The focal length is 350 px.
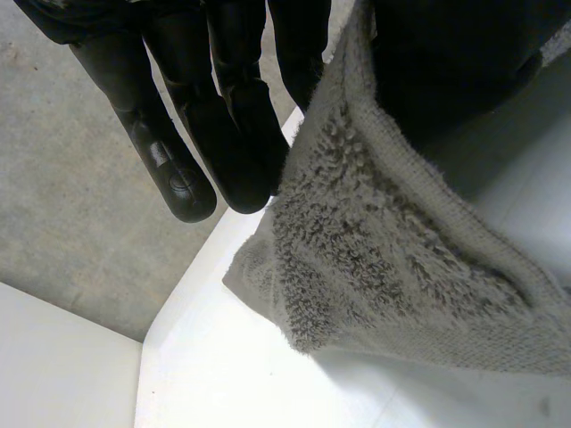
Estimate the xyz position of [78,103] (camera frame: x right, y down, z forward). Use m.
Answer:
(-0.338, -0.185, 0.566)

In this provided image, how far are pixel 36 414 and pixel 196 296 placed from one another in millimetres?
230

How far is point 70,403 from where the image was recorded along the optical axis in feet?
1.379

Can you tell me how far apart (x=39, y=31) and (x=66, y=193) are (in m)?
0.252

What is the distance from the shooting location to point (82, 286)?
0.615 metres

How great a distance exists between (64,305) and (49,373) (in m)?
0.194

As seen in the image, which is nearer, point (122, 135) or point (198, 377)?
point (198, 377)

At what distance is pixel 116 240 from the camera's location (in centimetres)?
62.0

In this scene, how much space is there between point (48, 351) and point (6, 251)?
20.6 cm

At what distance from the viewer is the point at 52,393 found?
0.416 metres

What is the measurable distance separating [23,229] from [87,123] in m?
0.204

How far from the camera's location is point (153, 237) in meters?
0.639

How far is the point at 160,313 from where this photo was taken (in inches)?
25.31

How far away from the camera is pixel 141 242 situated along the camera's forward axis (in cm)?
63.4

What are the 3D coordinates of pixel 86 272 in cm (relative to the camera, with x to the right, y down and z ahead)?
(-35.2, 9.8, 61.4)

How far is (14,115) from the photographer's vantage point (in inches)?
21.29

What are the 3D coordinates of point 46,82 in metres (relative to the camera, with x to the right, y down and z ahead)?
(-0.378, -0.213, 0.547)

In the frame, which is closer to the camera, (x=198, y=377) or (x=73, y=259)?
(x=198, y=377)

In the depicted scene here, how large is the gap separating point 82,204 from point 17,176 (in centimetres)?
10.1

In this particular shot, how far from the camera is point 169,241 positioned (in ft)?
2.131
